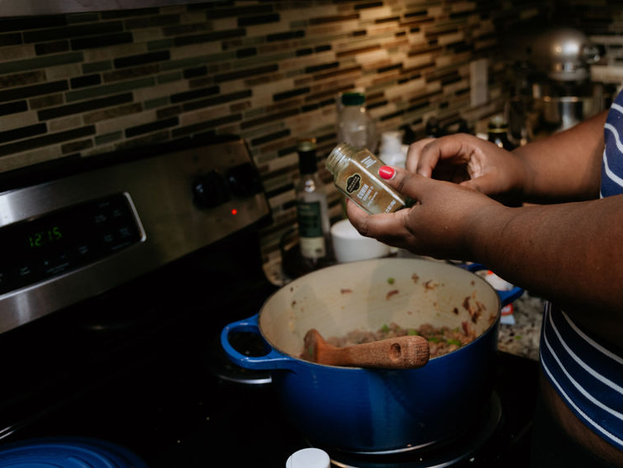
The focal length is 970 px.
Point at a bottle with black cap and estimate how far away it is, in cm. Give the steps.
Pixel: (311, 204)
Edges: (306, 139), (315, 260)
Span in pixels = √((315 - 306)² + (260 - 139)²) = 121 px
Physical span ≈ 18.0 cm
Distance from the camera = focal length · physical span / span in pixels = 970 · 18.0 / 121 = 144.3 cm
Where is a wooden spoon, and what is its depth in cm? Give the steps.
Pixel: (367, 352)
Edges: (305, 351), (429, 354)
Span in pixels = √((429 - 305)² + (354 - 351)²) = 124 px
Physical span ≈ 12.7 cm
Distance from the camera = focal length · physical span / span in pixels = 970 · 12.7 / 124 = 99.3 cm
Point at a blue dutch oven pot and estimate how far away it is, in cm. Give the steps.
Pixel: (377, 391)
Edges: (232, 358), (494, 346)
Span in pixels = √((494 - 232)² + (358 - 346)²) = 262 px
Physical span ≈ 28.5 cm
Distance from the camera = focal length · physical span / span in pixels = 970 · 28.5 / 262 = 105.5 cm
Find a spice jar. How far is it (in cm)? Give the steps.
Pixel: (362, 179)
Edges: (332, 150), (394, 210)
Span in pixels = √((394 - 332)² + (210 - 150)²) = 86 px
Physical span ≈ 9.1 cm
Distance from the camera = focal length · physical span / span in pixels = 970 · 9.1 / 86 = 102.6 cm
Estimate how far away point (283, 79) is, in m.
1.494
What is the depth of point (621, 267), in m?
0.784
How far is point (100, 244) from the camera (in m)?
1.158
